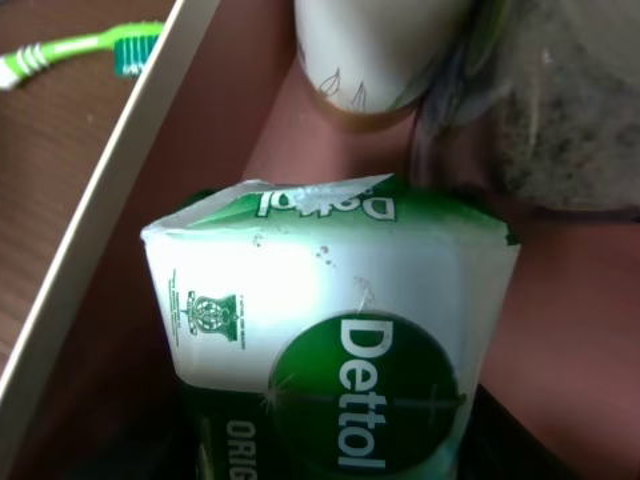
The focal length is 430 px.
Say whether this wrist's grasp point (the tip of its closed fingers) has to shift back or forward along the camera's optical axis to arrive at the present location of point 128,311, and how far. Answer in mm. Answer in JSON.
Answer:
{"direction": "forward", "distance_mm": 18}

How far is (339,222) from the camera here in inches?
2.47

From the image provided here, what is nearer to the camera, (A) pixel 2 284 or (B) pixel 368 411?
(B) pixel 368 411

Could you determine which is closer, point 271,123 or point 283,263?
point 283,263

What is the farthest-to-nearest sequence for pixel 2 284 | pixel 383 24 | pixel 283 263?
pixel 2 284 > pixel 383 24 > pixel 283 263

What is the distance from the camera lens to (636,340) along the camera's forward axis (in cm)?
16.7

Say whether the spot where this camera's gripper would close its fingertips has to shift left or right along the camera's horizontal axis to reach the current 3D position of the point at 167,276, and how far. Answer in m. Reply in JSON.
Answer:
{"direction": "left", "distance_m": 0.024}

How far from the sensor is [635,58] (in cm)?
6.1

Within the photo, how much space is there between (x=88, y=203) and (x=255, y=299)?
4.2 centimetres

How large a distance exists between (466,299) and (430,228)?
0.44 inches

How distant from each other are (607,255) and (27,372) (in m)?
0.192

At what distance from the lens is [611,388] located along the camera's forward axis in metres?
0.166

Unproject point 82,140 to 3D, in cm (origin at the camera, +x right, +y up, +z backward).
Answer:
(-9.6, 4.0, -17.5)

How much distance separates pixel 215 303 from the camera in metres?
0.063

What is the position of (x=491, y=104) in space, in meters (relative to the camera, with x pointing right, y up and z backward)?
(0.032, 0.025, -0.080)

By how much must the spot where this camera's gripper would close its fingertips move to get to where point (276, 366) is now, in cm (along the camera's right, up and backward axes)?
(-0.8, 1.6, 3.1)

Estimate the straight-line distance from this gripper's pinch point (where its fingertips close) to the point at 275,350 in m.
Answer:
0.037

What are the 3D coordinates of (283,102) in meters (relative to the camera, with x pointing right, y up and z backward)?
(-0.015, 0.056, -0.174)

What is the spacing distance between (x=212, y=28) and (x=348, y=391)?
0.082m

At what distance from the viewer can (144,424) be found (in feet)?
0.213

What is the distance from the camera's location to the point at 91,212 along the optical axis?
0.083 meters

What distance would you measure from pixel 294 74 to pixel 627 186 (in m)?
0.134

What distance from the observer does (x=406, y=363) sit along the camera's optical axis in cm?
6.3

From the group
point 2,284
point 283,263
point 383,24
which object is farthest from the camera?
point 2,284

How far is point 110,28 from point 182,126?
11.1 centimetres

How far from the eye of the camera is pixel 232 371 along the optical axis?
0.214 ft

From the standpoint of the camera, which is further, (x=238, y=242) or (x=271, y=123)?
(x=271, y=123)
